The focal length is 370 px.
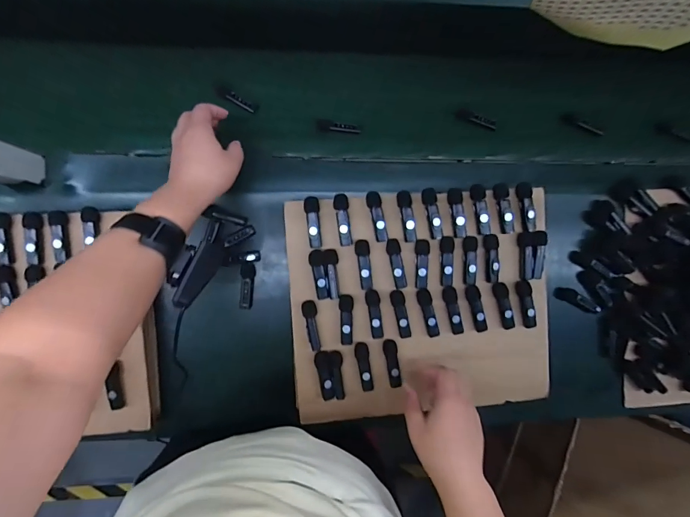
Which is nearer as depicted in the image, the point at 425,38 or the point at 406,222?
the point at 406,222

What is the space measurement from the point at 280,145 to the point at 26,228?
0.349m

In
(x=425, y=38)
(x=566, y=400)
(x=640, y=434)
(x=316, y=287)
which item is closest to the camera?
(x=316, y=287)

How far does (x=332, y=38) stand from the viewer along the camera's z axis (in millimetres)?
565

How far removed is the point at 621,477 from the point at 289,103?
995 mm

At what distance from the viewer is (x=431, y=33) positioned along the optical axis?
541 mm

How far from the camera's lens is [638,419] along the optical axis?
2.454ft

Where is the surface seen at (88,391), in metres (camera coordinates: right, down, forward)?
(-0.192, 0.100, 0.279)

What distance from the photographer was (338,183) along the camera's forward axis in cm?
61.2

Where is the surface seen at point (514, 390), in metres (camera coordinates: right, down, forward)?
(0.235, 0.183, 0.518)

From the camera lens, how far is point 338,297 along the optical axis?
19.02 inches

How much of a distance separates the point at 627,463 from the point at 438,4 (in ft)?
3.093

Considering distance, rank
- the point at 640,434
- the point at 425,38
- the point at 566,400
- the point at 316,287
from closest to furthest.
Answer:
the point at 316,287
the point at 425,38
the point at 566,400
the point at 640,434

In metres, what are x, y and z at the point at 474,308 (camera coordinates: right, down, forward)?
(0.174, 0.067, 0.501)

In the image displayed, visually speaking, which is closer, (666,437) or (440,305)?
(440,305)

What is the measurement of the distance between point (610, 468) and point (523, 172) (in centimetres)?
68.0

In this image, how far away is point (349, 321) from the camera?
1.600ft

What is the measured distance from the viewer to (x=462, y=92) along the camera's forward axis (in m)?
0.538

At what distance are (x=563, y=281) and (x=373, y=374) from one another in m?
0.346

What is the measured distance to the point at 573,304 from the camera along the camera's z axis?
23.39 inches

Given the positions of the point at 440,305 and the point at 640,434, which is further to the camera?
the point at 640,434

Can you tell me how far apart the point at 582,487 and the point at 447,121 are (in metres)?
0.874

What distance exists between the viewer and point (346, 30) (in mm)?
561
